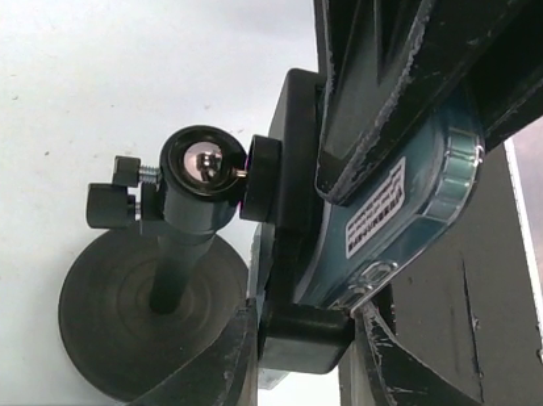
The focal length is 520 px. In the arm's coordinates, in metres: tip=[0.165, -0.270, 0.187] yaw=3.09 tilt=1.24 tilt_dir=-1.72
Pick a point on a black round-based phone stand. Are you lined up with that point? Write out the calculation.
Black round-based phone stand: at (108, 318)
Going straight down, the gripper lands at: (314, 309)
Offset right in the image: about -0.078 m
Offset up in the image: about 0.028 m
Image right, in the arm's axes = (cos(yaw), sin(yaw)) = (cos(3.09), sin(3.09)) = (-0.999, 0.052)
Image up, in the arm's axes = (-sin(yaw), cos(yaw)) = (-0.052, -0.999)
Move = offset right * image right + offset up * image up = -0.078 * (-0.999, 0.052) + 0.028 * (-0.052, -0.999) = (0.076, -0.032) m
Target = tip + move = (0.165, -0.270) + (0.076, -0.032) = (0.241, -0.302) m
Length of the move = sqrt(0.076^2 + (-0.032)^2) = 0.082 m
Lined up (within 0.02 m)? 0.082 >= 0.02, so no
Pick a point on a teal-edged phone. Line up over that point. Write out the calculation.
Teal-edged phone: at (404, 212)
Going straight down, the gripper lands at: (314, 309)
Offset right in the image: about 0.004 m
Offset up in the image: about 0.007 m
Image right, in the arm's axes = (cos(yaw), sin(yaw)) = (cos(3.09), sin(3.09)) = (-0.999, 0.052)
Image up, in the arm's axes = (-sin(yaw), cos(yaw)) = (-0.052, -0.999)
Move = offset right * image right + offset up * image up = 0.004 * (-0.999, 0.052) + 0.007 * (-0.052, -0.999) = (-0.004, -0.007) m
Target = tip + move = (0.165, -0.270) + (-0.004, -0.007) = (0.161, -0.277) m
Length of the move = sqrt((-0.004)^2 + (-0.007)^2) = 0.008 m
Lined up before the move (within 0.02 m)? 0.008 < 0.02, so yes
